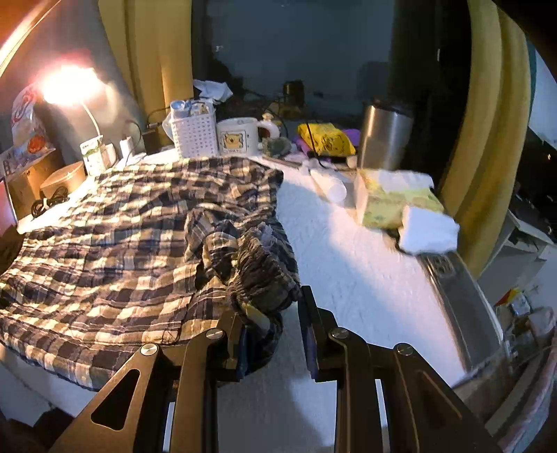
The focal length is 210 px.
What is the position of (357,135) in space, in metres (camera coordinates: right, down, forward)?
(0.219, -0.280, 0.506)

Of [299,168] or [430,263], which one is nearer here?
[430,263]

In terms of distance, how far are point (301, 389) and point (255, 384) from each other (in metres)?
0.037

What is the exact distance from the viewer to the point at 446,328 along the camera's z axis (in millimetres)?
158

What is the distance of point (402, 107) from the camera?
0.231m

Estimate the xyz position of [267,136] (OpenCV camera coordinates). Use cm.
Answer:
(-2.3, -24.0, 46.9)

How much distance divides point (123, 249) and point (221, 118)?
1.393ft

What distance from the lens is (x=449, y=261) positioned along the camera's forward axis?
0.211m

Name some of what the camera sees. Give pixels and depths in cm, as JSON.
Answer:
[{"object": "steel tumbler", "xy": [383, 136], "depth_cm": 27.2}, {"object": "mug", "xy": [240, 136], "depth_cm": 42.6}, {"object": "tissue box", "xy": [393, 202], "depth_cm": 23.9}, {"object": "gathered elastic waistband", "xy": [264, 261], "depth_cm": 10.6}, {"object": "white basket", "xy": [195, 136], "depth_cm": 40.5}]

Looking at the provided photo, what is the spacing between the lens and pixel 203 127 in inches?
15.51

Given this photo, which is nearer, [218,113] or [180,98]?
[180,98]

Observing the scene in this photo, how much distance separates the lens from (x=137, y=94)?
1.178ft

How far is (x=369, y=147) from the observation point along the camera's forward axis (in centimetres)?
29.9

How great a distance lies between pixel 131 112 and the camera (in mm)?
374

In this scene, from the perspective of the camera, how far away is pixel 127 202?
297 mm

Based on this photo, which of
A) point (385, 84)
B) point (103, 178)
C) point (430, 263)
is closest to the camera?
point (430, 263)

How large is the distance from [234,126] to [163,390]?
1.539 ft

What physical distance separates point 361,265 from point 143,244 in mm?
254
